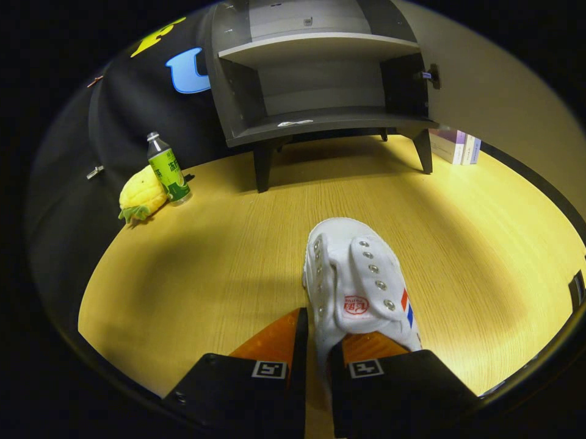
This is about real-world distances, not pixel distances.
- line length the point at (x=149, y=203) to the point at (x=293, y=105): 48.7 cm
- nearer item, the point at (x=361, y=178) vs the point at (x=293, y=105): the point at (x=361, y=178)
- range to the point at (x=405, y=263): 17.7 cm
- camera-nearest of the point at (x=400, y=167) and the point at (x=238, y=113): the point at (x=238, y=113)
- the point at (x=149, y=203) vs the point at (x=419, y=90) closest: the point at (x=419, y=90)
